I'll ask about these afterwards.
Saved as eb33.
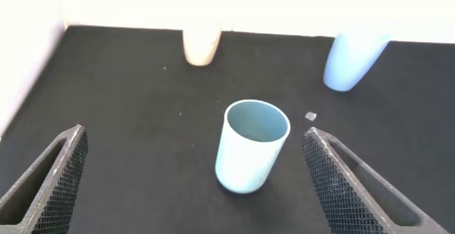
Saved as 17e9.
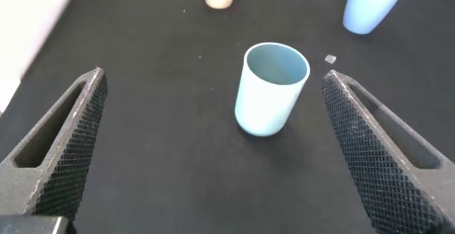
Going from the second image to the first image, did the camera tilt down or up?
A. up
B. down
A
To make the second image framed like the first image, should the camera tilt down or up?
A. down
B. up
B
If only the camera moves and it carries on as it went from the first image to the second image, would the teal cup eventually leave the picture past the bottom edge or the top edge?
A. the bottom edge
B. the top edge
B
